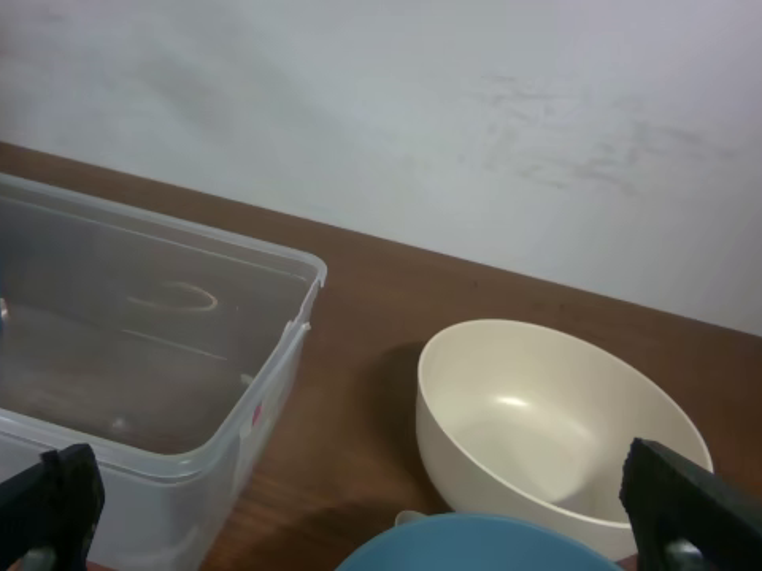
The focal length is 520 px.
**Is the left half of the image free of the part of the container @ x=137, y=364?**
No

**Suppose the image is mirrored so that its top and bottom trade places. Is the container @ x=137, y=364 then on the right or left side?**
Left

